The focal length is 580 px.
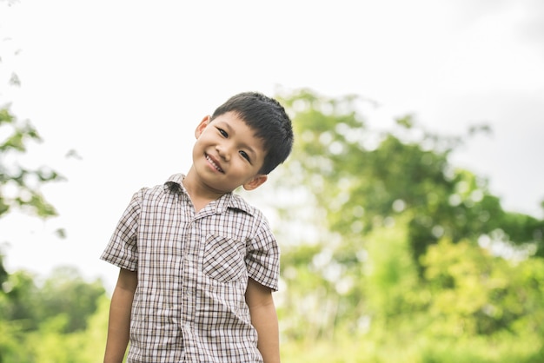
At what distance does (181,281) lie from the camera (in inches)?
51.9

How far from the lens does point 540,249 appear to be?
1191 cm

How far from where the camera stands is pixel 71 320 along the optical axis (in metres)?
15.2

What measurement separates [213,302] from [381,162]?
13.8 meters

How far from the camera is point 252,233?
1438mm

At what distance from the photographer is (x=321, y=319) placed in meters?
15.7

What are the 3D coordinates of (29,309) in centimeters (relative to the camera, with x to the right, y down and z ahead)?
(-553, 293, 1313)

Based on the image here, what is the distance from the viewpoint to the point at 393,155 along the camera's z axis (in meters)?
14.8

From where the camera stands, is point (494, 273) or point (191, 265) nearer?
point (191, 265)

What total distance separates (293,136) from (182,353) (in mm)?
647

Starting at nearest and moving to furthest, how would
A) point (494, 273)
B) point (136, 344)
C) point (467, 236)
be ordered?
point (136, 344) → point (494, 273) → point (467, 236)

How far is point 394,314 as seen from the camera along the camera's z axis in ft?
39.6

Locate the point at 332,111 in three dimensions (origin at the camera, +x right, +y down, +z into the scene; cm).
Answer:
(153, -177, 1454)

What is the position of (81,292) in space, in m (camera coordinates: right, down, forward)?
(-5.02, 2.92, 15.14)

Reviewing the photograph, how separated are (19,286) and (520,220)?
11320 millimetres

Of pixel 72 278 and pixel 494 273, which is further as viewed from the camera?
pixel 72 278

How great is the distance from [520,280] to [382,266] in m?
2.67

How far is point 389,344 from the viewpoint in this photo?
1092 centimetres

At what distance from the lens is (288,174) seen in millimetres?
14953

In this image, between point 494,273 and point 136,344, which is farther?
point 494,273

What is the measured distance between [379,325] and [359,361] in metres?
3.76

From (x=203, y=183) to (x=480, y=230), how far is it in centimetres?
1285

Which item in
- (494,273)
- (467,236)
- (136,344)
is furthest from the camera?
(467,236)
